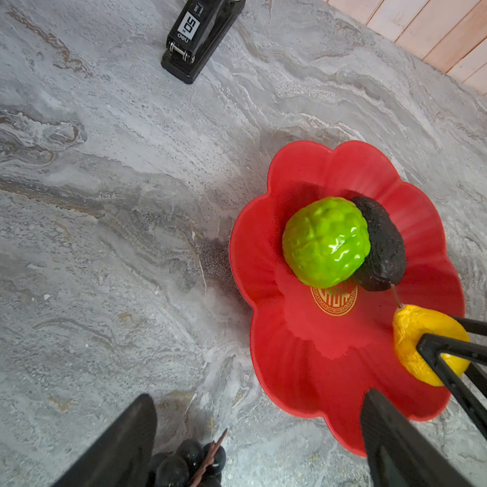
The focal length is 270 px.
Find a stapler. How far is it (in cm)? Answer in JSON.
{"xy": [205, 21], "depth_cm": 24.4}
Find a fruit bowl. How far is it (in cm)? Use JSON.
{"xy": [321, 333], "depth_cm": 26.6}
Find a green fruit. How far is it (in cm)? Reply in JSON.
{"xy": [326, 246], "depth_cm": 21.2}
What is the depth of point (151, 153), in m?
0.240
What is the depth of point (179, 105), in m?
0.260
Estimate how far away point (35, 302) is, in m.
0.186
